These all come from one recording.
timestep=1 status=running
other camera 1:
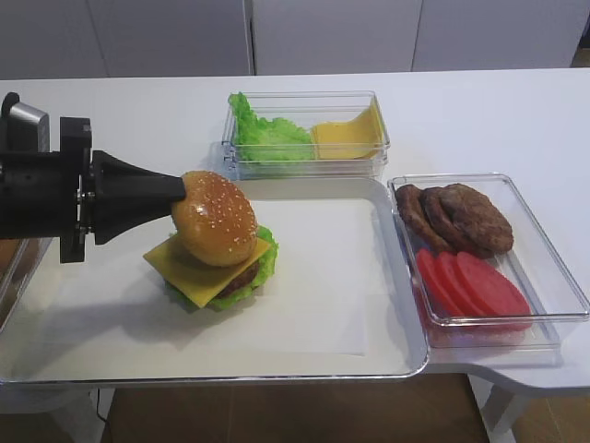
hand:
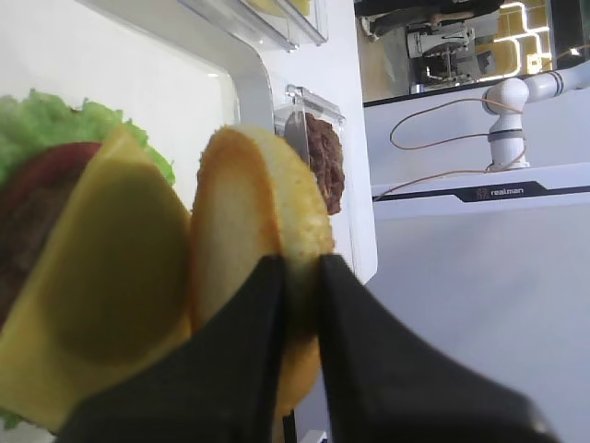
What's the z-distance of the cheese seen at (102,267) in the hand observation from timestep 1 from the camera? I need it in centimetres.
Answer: 13.6 cm
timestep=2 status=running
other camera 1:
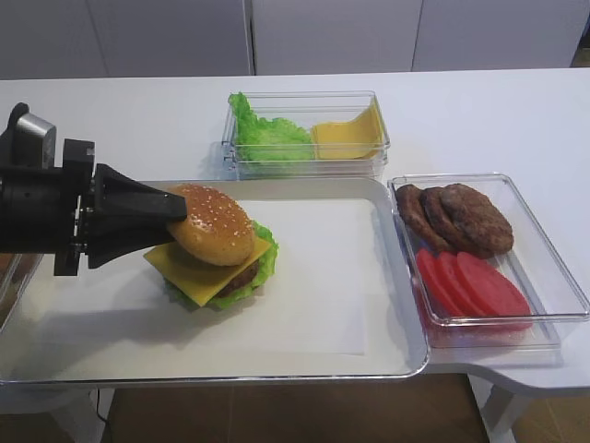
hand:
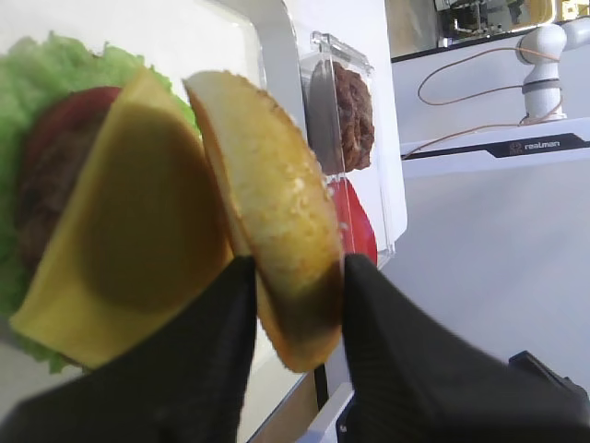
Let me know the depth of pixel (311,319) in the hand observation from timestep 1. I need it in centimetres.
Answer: 11.2 cm
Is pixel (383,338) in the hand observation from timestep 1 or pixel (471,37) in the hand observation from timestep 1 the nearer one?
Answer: pixel (383,338) in the hand observation from timestep 1
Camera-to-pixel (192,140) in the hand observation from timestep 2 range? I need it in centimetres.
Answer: 16.2 cm
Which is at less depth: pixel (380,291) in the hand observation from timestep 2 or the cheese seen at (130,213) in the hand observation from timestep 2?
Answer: pixel (380,291) in the hand observation from timestep 2
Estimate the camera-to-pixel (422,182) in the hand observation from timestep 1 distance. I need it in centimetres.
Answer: 121.2 cm
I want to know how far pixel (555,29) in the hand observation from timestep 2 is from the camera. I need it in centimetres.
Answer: 107.1 cm
